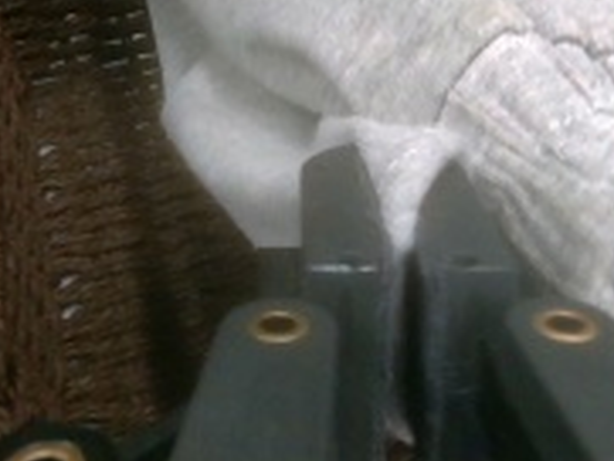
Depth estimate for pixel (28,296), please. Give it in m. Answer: Pixel (28,296) sits 0.228 meters from the camera.
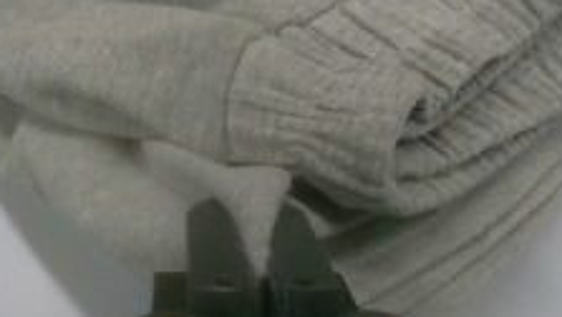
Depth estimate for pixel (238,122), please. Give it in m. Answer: Pixel (238,122) sits 0.111 meters from the camera.
